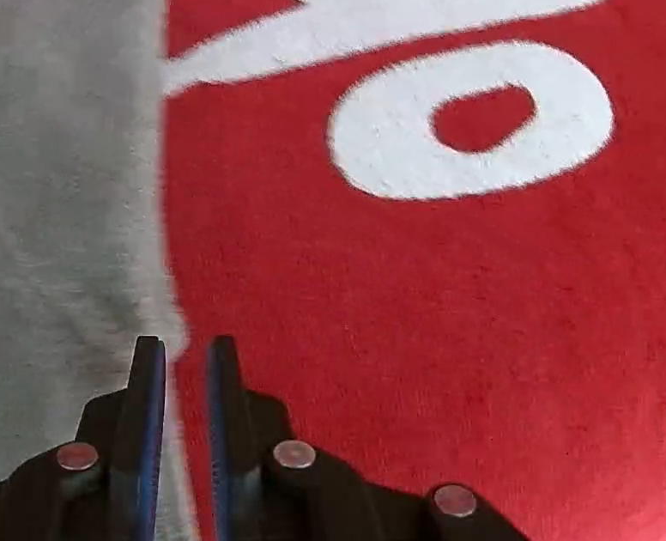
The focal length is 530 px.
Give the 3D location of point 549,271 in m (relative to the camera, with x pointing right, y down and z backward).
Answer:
(0.083, 0.002, -0.189)

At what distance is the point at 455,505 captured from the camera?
7.5 centimetres

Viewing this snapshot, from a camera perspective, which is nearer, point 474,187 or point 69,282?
point 69,282

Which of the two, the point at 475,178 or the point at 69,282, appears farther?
the point at 475,178

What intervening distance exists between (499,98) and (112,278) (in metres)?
0.157

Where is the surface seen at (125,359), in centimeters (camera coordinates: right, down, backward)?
(-5.8, 2.6, -14.1)

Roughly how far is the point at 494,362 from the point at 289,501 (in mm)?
125

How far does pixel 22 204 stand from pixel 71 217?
18mm

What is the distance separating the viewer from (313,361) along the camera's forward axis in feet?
0.600

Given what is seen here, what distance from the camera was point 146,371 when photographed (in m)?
0.102

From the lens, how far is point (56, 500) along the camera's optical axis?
0.064 meters

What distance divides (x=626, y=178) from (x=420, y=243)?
97mm

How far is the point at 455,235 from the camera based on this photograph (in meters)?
0.188

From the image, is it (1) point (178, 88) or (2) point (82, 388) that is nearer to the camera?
(2) point (82, 388)

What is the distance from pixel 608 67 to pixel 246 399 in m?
0.206

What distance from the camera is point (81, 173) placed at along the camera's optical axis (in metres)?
0.144

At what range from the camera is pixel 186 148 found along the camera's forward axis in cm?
19.0

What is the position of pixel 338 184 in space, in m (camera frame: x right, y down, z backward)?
(0.002, -0.031, -0.189)

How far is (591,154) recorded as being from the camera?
0.194 m

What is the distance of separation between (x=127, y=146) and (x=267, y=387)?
94 millimetres

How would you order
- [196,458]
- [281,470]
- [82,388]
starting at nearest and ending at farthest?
[281,470], [82,388], [196,458]

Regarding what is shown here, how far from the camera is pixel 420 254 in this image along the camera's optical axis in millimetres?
187

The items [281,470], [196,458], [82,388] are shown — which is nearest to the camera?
[281,470]
